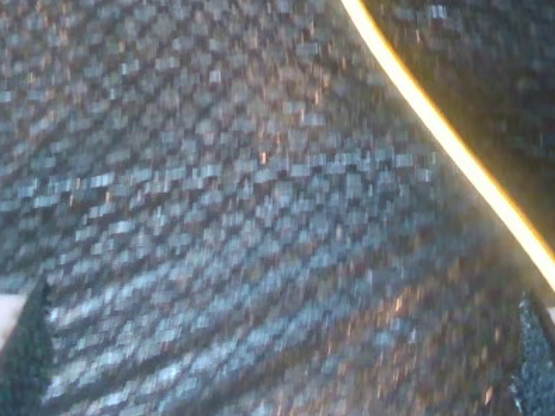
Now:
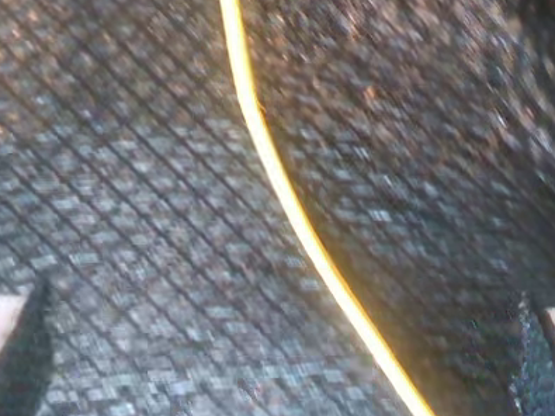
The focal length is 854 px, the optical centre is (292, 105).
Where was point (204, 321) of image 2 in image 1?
[281, 116]
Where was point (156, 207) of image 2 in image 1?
[229, 14]
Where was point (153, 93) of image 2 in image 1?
out of view
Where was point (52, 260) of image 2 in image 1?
[139, 67]
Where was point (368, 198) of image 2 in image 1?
out of view
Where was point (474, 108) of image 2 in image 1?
out of view
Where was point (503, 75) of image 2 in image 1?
out of view
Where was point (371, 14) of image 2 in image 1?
out of view
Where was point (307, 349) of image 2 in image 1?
[377, 138]
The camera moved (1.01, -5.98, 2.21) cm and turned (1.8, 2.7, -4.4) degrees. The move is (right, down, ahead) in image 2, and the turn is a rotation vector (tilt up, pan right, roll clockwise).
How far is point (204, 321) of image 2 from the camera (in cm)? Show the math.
Match in image 1: (281, 116)
Lens distortion: small
Corrected for the turn = (281, 116) rotated by (-1.8, -2.7, 4.4) degrees = (239, 140)
Shift in y = 140 - 321 = -181 px
Pixels from centre = 140 - 105 = 35 px
Depth = (focal length * move down - pixels from centre * move ahead) / shift = (854 * (-5.98) - 35 * 2.21) / (-181) = (-5106.92 - 77.35) / (-181) = -5184.27 / (-181) = 28.6 cm
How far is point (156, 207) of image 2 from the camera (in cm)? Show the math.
Match in image 1: (229, 14)
Lens distortion: small
Corrected for the turn = (229, 14) rotated by (-1.8, -2.7, 4.4) degrees = (195, 35)
Shift in y = 35 - 207 = -172 px
Pixels from centre = 35 - 105 = -70 px
Depth = (focal length * move down - pixels from centre * move ahead) / shift = (854 * (-5.98) - (-70) * 2.21) / (-172) = (-5106.92 - (-154.7)) / (-172) = -4952.22 / (-172) = 28.8 cm
